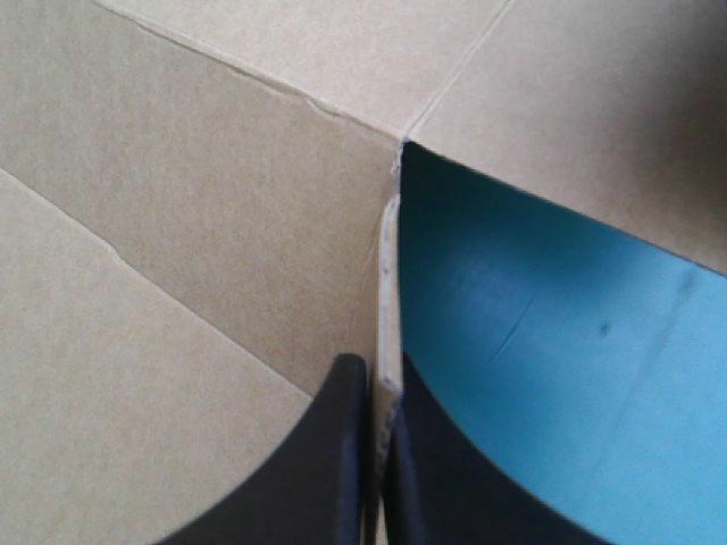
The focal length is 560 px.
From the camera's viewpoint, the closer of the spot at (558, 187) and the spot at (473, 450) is the spot at (473, 450).
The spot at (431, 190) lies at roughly 10.2 inches from the camera.
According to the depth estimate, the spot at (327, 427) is 3.4 inches from the camera.
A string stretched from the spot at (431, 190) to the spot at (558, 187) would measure 2.2 inches.
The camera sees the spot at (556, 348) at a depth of 9.4 inches.
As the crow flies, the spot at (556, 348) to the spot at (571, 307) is 0.7 inches.
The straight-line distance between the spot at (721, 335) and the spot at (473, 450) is 7.6 inches.
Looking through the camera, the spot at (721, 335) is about 8.9 inches away.
